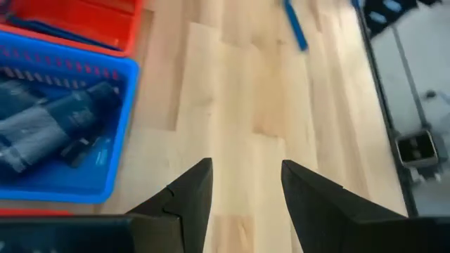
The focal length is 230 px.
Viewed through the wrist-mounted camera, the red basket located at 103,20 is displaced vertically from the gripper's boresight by 8.3 cm up.
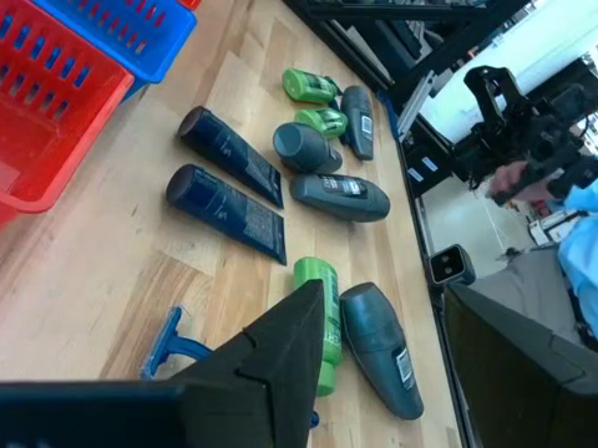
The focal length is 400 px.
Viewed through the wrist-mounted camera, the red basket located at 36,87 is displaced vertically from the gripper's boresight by 5.3 cm up.
